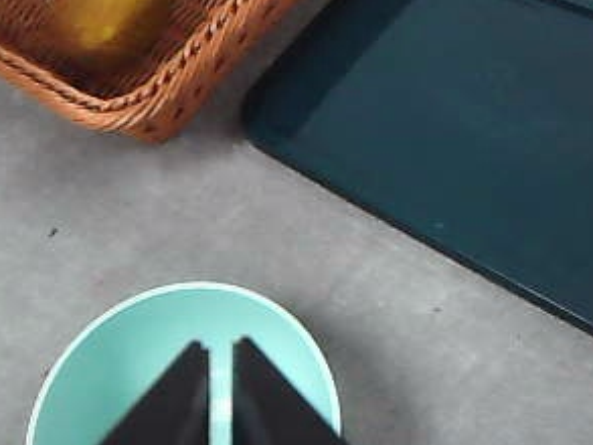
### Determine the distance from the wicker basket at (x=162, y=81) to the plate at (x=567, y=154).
About 190 mm.

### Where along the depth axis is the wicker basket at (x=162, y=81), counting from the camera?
Close to 421 mm.

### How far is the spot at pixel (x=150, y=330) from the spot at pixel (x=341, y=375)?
Estimated: 84 mm.

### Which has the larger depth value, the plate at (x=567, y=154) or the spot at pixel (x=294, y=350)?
The plate at (x=567, y=154) is farther.

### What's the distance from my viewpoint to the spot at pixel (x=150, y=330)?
Its depth is about 396 mm.

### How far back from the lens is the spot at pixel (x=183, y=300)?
Approximately 393 mm.

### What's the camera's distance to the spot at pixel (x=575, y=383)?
It's roughly 382 mm from the lens.

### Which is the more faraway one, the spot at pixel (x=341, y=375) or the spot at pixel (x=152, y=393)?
The farther one is the spot at pixel (x=341, y=375).

